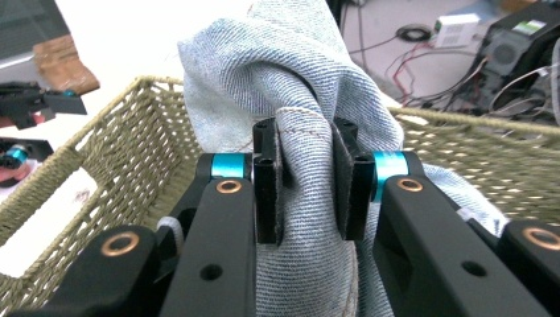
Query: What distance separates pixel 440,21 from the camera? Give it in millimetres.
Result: around 1574 millimetres
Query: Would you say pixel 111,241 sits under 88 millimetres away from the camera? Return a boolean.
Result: true
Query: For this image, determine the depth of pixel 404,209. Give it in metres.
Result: around 0.069 metres
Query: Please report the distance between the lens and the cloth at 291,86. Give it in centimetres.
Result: around 10.7 centimetres
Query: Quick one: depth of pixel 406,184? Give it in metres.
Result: around 0.079 metres
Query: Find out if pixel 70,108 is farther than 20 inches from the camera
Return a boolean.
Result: false
